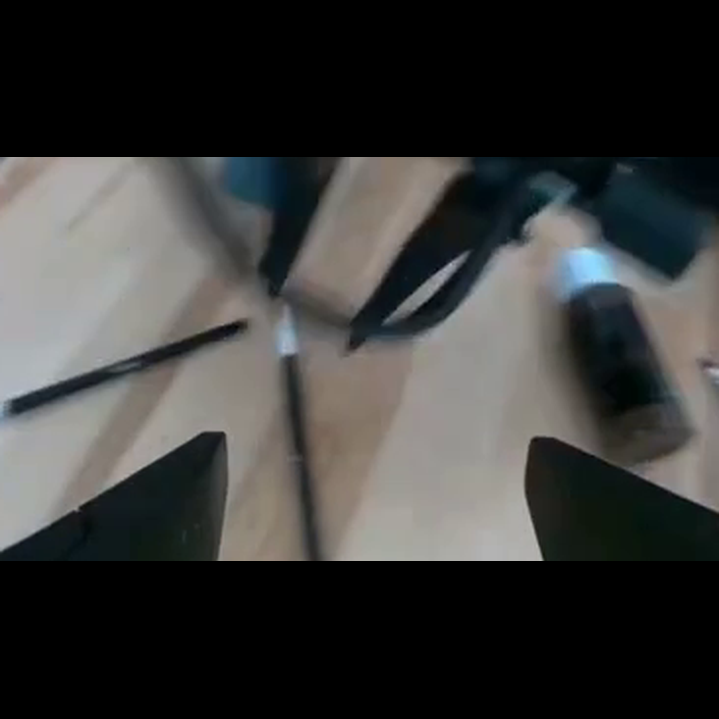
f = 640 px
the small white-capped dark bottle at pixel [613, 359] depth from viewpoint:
10.9 inches
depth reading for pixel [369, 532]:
9.6 inches
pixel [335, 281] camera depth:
12.1 inches
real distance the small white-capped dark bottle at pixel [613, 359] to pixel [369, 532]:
5.0 inches
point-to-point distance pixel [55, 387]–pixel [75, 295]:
1.9 inches
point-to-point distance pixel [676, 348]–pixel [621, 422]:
3.3 inches
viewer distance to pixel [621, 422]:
10.5 inches
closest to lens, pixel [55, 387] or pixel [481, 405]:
pixel [55, 387]
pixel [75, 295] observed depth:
10.9 inches
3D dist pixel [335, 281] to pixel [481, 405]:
3.5 inches
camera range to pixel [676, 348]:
12.9 inches
